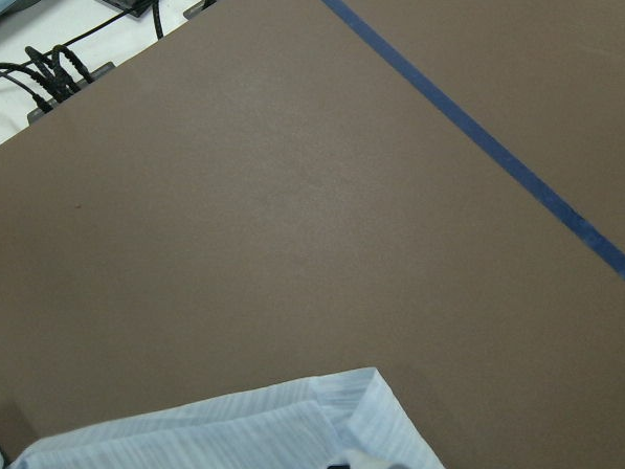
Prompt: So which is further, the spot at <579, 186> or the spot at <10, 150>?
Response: From the camera's viewpoint, the farther of the spot at <579, 186> and the spot at <10, 150> is the spot at <10, 150>.

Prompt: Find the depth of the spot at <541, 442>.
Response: The spot at <541, 442> sits 22.1 cm from the camera.

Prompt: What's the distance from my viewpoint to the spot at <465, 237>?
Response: Relative to the camera, the spot at <465, 237> sits at a depth of 26.1 cm.

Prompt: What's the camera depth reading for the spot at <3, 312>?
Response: The camera depth at the spot at <3, 312> is 28.0 cm.

